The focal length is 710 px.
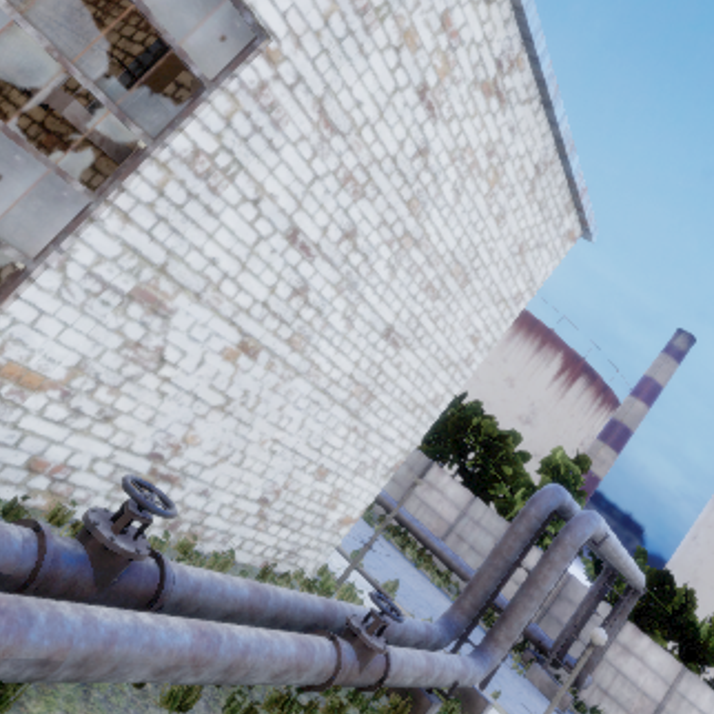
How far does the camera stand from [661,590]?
31.8 meters

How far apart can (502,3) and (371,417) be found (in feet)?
28.9

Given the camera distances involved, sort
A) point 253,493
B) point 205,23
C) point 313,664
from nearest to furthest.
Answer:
point 313,664
point 205,23
point 253,493

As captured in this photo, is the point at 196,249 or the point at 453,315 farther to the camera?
the point at 453,315

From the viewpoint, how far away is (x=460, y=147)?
1302 centimetres

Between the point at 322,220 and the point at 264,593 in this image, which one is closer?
the point at 264,593

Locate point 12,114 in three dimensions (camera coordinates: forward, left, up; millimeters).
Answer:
(12942, 5688, 4196)

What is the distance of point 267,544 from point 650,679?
2081cm

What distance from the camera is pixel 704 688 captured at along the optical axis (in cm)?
2735

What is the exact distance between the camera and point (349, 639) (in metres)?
10.6

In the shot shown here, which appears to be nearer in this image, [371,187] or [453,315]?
[371,187]

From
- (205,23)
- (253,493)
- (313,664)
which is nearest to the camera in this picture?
(313,664)

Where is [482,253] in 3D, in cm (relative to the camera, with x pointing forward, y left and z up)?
(1536, -284, 232)

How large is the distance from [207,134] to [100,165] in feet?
7.94

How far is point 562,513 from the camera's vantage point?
17.5m

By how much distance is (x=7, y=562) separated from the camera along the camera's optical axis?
683 cm

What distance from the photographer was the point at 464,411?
4010 centimetres

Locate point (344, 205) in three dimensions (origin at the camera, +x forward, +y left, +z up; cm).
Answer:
(1193, 13, 258)

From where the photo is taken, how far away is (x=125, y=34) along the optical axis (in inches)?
497

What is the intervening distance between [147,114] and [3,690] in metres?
7.86

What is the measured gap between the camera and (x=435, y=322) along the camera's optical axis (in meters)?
15.6

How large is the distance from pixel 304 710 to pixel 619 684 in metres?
22.6

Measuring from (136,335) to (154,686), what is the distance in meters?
4.46
